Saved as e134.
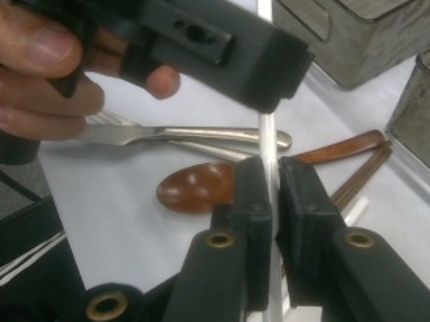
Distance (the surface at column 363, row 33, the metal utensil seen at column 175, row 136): 0.17 meters.
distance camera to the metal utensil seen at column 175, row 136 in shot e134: 0.29 meters.
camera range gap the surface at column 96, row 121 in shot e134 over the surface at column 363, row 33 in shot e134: 0.06 meters.
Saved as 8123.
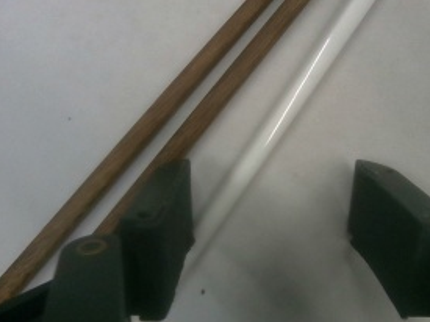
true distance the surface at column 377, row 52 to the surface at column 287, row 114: 0.04 meters.
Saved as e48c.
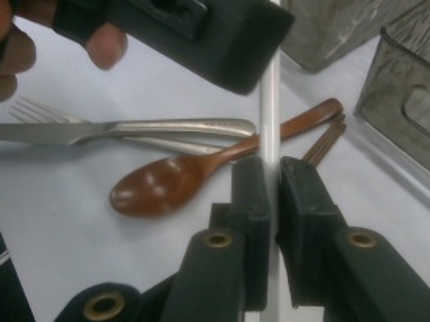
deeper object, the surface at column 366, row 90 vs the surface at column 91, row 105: The surface at column 91, row 105.
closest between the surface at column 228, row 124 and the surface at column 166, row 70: The surface at column 228, row 124.
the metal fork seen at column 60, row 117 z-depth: 0.28 meters.
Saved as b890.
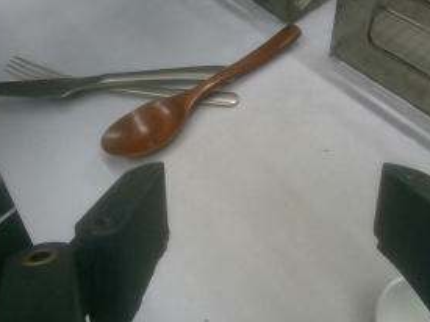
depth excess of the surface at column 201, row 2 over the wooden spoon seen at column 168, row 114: 0.09 meters.
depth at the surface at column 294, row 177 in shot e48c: 0.08 meters.
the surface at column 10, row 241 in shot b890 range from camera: 0.30 meters.
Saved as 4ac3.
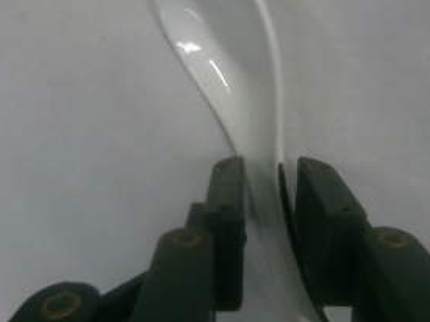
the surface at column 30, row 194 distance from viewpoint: 0.12 meters.
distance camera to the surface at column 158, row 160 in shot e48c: 0.24 meters.
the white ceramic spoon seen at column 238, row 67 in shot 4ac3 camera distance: 0.10 meters.
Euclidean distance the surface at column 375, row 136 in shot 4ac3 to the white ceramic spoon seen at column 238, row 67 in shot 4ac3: 0.05 meters.
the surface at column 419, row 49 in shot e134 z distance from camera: 0.30 meters.
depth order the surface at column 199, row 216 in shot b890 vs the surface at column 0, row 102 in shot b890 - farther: The surface at column 0, row 102 in shot b890.
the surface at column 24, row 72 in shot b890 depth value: 0.30 meters.
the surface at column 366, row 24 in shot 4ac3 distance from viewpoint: 0.11 meters.
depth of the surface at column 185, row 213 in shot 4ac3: 0.12 meters.
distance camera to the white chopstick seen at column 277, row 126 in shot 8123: 0.11 meters.
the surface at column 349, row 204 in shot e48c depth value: 0.22 meters.
